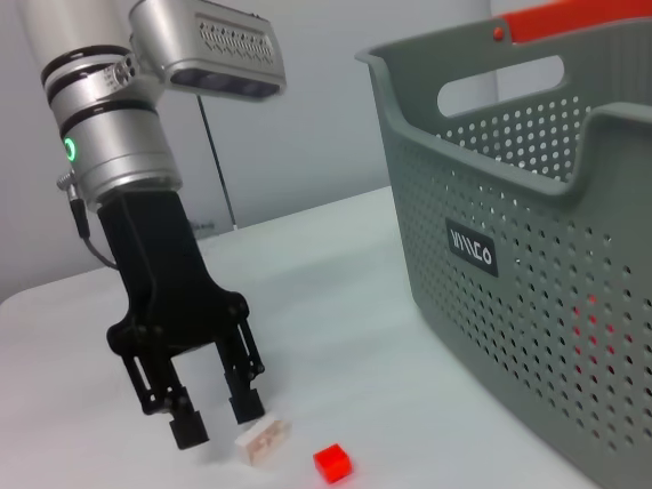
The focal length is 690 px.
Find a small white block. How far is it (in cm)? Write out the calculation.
Pixel: (263, 439)
Edges: (250, 425), (271, 449)
Size in pixels = √((271 - 250)² + (449 - 425)²) = 32 px
True size ≈ 2.1 cm
Depth = focal length × true size / size in pixels = 690 × 2.1 / 32 = 45.3 cm
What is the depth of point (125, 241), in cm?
38.1
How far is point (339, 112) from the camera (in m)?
0.83
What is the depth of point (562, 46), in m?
0.55
